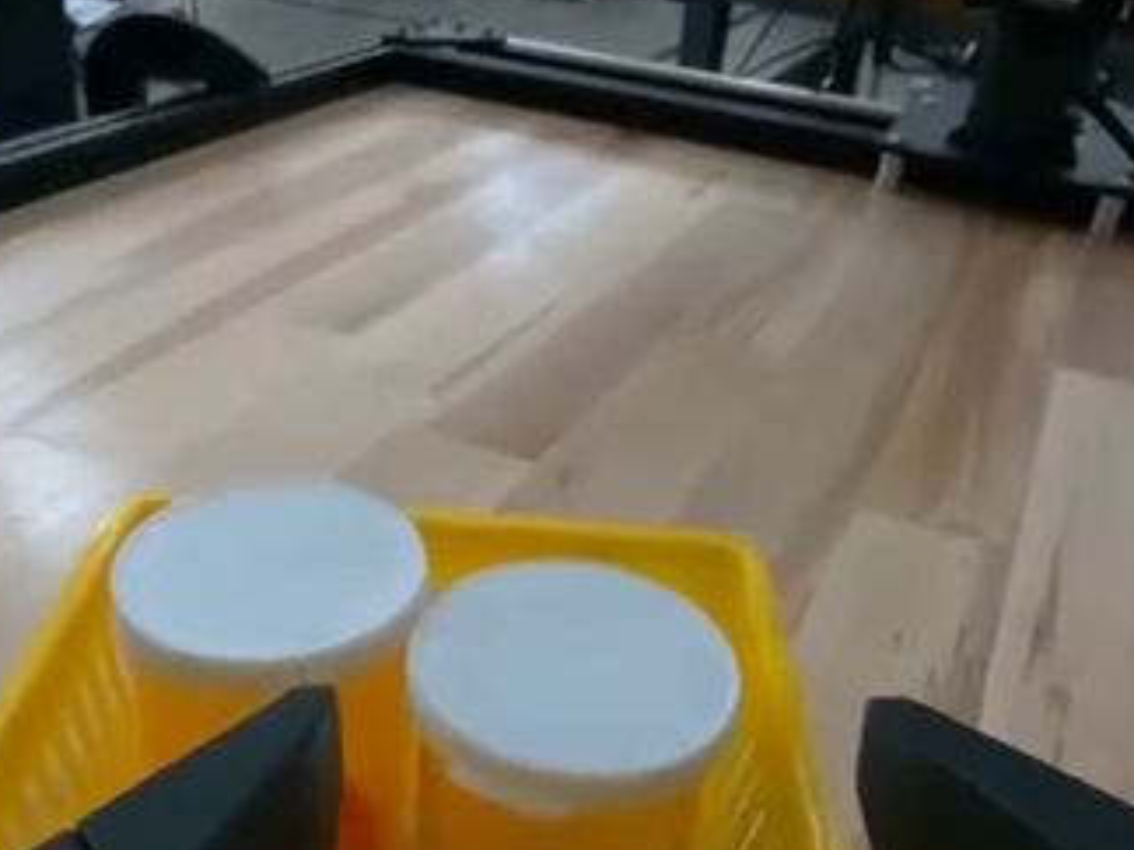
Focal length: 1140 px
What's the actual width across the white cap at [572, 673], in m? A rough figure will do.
0.04 metres

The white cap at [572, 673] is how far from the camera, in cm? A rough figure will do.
16 centimetres

